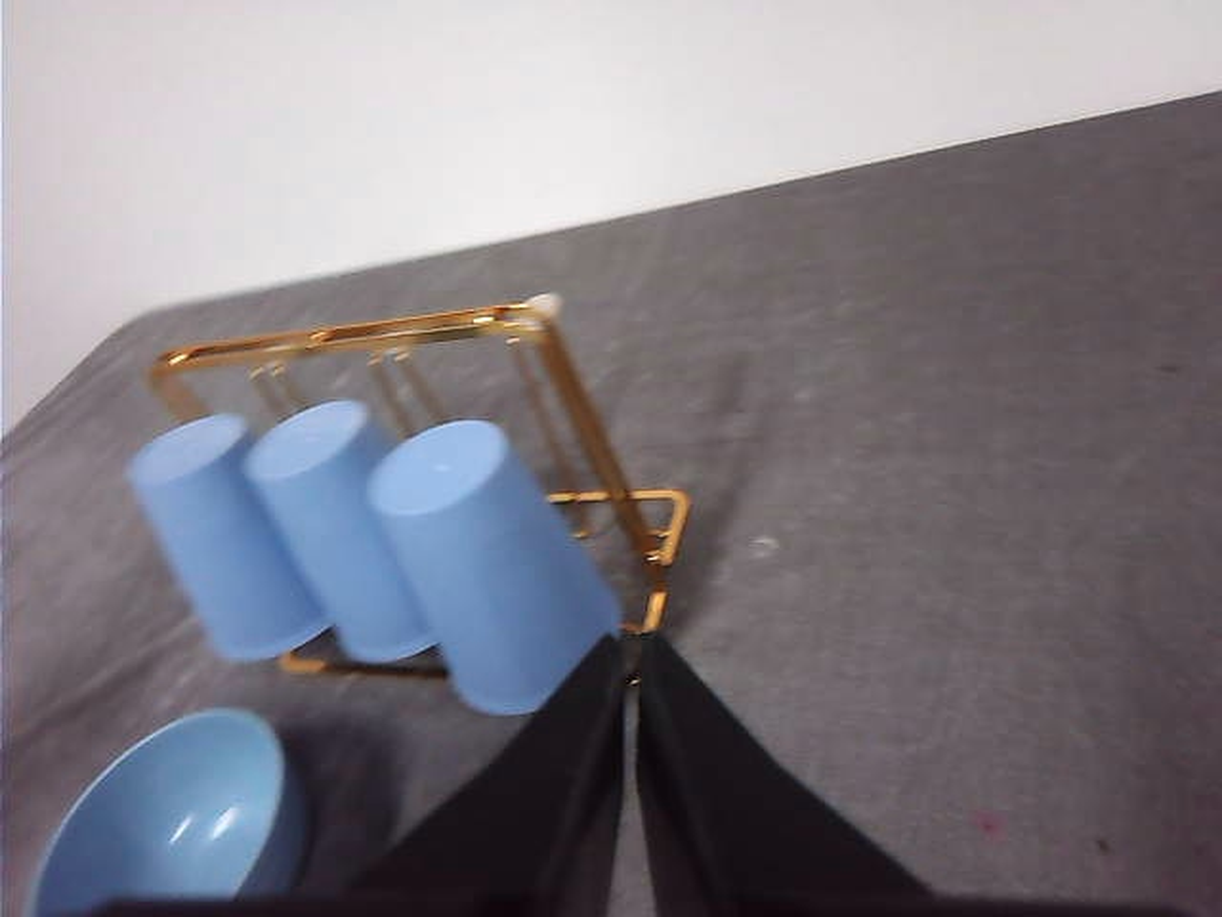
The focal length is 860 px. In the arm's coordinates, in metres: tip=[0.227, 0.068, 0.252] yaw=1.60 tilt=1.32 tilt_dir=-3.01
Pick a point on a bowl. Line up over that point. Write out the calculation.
Bowl: at (163, 816)
Spot straight below the gripper: below the picture
Gap right in the picture ≈ -0.311 m
Gap up in the picture ≈ 0.145 m
Picture right, in the arm's axes = (cos(yaw), sin(yaw)) = (cos(1.60), sin(1.60)) = (-0.029, 1.000)
Picture up, in the arm's axes = (-sin(yaw), cos(yaw)) = (-1.000, -0.029)
Move = gap right · picture right + gap up · picture up = -0.311 · (-0.029, 1.000) + 0.145 · (-1.000, -0.029) = (-0.136, -0.315) m
New position = tip + move = (0.227, 0.068) + (-0.136, -0.315) = (0.091, -0.247) m
Length of the move = √((-0.136)² + (-0.315)²) = 0.343 m
Lined up to begin with (within 0.02 m)? 0.343 ≥ 0.02, so no
